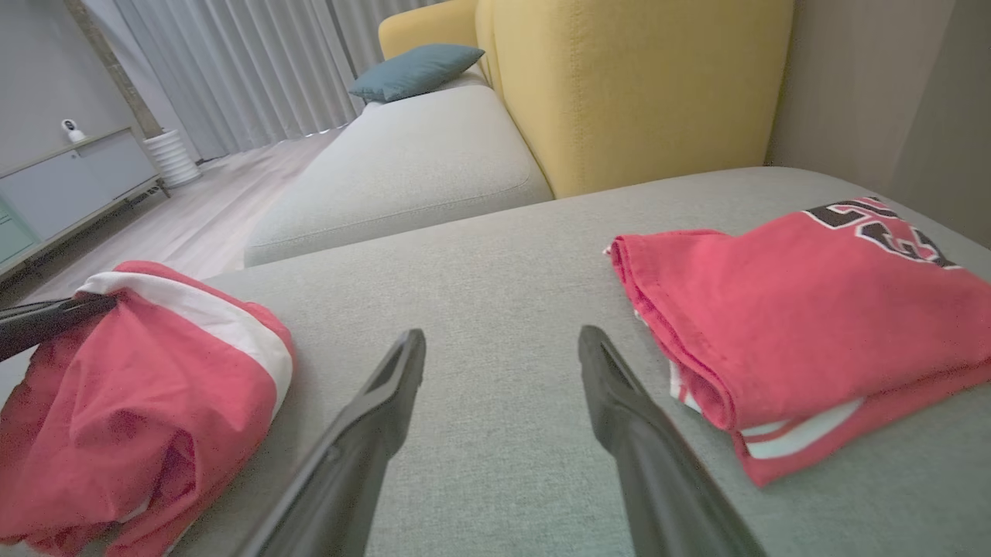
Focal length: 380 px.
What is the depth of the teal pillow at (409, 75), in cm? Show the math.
Real size: about 52.1 cm
Opposite edges: (360, 96), (473, 48)
Apparent size = sqrt((473 - 360)^2 + (96 - 48)^2) = 123 px
Depth = focal length * real size / apparent size = 380 * 52.1 / 123 = 161.0 cm
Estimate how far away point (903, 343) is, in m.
0.178
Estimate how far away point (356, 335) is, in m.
0.299
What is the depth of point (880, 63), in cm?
38.2
